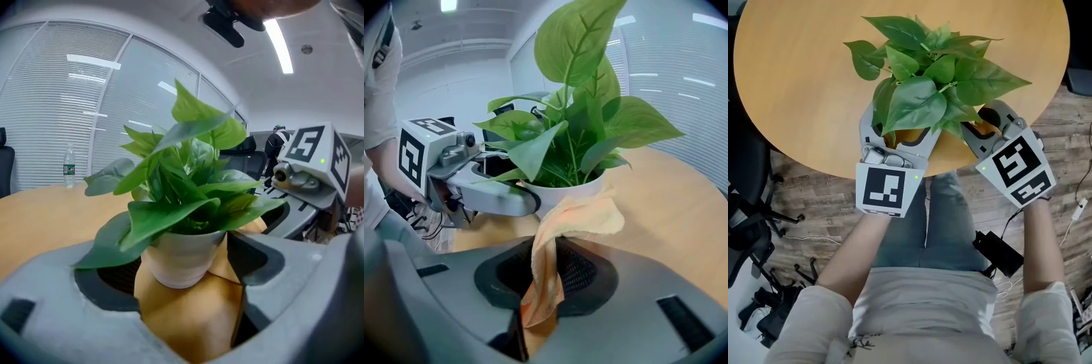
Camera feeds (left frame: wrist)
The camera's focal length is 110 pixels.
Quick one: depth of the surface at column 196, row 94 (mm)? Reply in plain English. The camera is separated from the surface at column 196, row 94 by 1272 millimetres.
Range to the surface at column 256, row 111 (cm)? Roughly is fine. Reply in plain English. The range from the camera to the surface at column 256, row 111 is 242 centimetres.
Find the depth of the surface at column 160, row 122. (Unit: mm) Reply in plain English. From the lens, the surface at column 160, row 122 is about 1039 millimetres away.
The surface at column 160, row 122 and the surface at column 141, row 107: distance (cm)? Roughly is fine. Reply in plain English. In the real scene, the surface at column 160, row 122 and the surface at column 141, row 107 are separated by 25 centimetres, point to point.
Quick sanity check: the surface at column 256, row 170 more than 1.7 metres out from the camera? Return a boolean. false
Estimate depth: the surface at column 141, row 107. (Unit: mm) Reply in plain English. The surface at column 141, row 107 has a depth from the camera of 877 millimetres.
